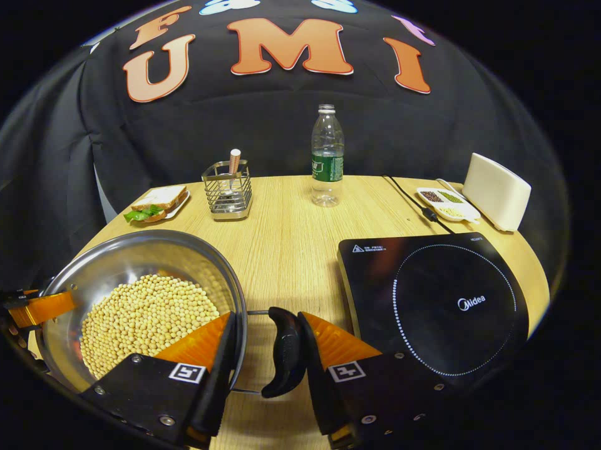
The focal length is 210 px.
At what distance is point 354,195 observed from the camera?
448 millimetres

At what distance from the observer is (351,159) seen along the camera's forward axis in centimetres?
58.8

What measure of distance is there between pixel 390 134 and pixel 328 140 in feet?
1.20

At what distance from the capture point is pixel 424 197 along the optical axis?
422mm

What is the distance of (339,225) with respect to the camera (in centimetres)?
34.7

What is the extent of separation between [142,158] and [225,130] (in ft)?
1.20

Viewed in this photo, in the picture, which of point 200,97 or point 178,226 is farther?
point 200,97

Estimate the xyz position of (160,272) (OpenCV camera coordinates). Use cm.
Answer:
(-16.9, 6.7, 19.5)

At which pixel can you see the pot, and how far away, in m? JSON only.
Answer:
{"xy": [138, 262], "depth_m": 0.182}

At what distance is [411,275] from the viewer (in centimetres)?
18.2

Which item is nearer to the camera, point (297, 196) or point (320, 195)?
point (320, 195)

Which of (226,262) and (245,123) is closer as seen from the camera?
(226,262)

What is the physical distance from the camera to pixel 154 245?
184 millimetres

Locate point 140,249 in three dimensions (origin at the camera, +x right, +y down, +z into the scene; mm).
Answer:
(-189, 32, 180)

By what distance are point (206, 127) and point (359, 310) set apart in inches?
24.75

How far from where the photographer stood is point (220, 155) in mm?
555

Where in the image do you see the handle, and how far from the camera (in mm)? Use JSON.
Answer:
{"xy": [285, 349], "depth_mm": 87}

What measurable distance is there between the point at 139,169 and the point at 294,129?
24.23 inches

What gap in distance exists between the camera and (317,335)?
0.326 feet
